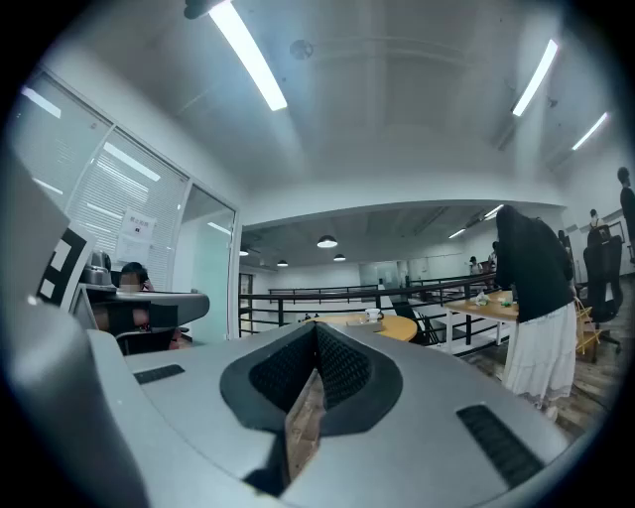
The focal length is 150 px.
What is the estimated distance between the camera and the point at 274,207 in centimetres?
231.5

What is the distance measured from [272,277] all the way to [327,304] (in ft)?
10.131

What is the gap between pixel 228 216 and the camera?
2.106 meters

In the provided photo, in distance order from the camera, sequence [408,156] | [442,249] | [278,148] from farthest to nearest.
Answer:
[442,249] > [278,148] > [408,156]

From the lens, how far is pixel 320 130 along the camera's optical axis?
2.253m

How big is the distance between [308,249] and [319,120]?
17.768 ft

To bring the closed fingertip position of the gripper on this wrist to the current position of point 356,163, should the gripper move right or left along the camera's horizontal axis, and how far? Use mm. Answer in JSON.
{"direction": "right", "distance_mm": 622}

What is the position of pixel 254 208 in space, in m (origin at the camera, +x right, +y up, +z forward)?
(-1.102, 0.730, 2.419)

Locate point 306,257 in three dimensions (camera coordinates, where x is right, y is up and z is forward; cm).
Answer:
(-57.5, -30.1, 699.7)

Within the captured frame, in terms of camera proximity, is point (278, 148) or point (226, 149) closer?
point (226, 149)

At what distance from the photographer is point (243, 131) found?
207.5cm

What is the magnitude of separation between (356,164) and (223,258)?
2518 mm

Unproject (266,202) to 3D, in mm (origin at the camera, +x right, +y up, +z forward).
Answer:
(-877, 816, 2390)

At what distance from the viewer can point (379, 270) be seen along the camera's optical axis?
21.267 ft

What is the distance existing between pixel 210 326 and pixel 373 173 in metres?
3.385

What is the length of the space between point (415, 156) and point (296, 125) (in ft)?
6.791

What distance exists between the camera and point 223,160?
197.6 cm

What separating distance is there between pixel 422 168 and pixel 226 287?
3.438 meters

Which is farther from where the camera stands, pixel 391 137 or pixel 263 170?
pixel 263 170

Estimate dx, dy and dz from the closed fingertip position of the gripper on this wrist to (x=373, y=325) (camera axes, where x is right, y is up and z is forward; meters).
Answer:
(0.374, -0.445, 0.793)

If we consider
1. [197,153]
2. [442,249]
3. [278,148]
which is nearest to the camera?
[197,153]

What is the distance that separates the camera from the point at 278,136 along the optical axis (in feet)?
7.495

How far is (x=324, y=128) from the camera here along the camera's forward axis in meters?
2.222

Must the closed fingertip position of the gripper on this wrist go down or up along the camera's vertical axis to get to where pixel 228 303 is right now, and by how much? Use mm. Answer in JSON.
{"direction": "down", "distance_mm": 683}

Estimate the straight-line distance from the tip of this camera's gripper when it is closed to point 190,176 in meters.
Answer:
2.194

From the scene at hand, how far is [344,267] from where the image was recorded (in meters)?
6.680

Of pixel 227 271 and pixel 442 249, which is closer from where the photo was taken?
pixel 227 271
